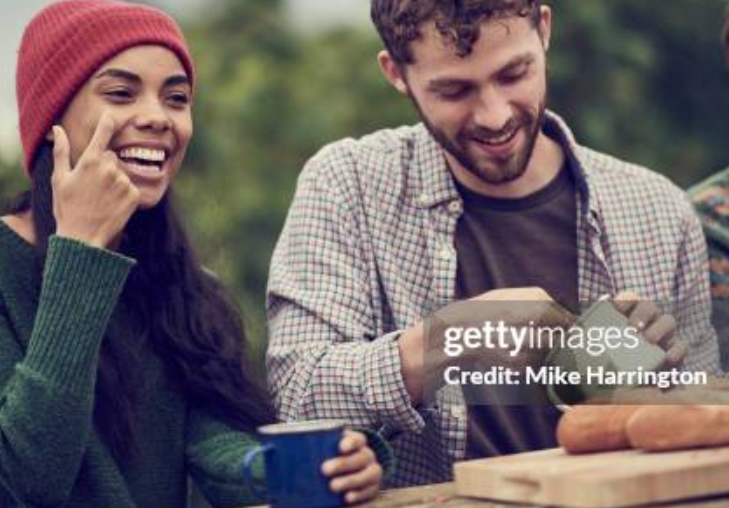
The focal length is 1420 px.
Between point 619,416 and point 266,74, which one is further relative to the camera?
point 266,74

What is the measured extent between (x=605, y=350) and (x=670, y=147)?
21.0 ft

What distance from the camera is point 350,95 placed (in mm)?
7724

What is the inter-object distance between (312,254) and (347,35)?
7.19 metres

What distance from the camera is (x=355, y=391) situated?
9.45ft

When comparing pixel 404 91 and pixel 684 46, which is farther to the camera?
pixel 684 46

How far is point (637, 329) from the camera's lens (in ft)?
8.50

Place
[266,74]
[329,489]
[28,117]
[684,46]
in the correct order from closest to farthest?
[329,489] < [28,117] < [266,74] < [684,46]

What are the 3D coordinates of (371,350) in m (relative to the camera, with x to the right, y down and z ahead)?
(0.01, 0.19, 2.87)

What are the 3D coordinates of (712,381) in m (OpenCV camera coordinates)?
(0.70, 0.26, 2.89)

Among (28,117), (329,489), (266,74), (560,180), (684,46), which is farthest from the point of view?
(684,46)

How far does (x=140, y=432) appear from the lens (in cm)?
281

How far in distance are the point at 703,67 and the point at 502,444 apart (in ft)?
23.4

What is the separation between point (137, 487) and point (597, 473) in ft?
3.33

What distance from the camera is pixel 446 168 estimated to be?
336cm

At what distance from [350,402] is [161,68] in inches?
30.6

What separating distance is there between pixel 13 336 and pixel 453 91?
1.13m

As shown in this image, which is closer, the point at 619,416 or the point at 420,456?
the point at 619,416

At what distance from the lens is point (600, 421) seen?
2427 millimetres

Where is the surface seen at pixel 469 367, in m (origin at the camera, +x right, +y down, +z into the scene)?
(0.21, 0.23, 2.88)

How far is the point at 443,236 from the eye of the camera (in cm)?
328

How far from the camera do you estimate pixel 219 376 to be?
2.93m

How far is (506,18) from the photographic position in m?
3.14
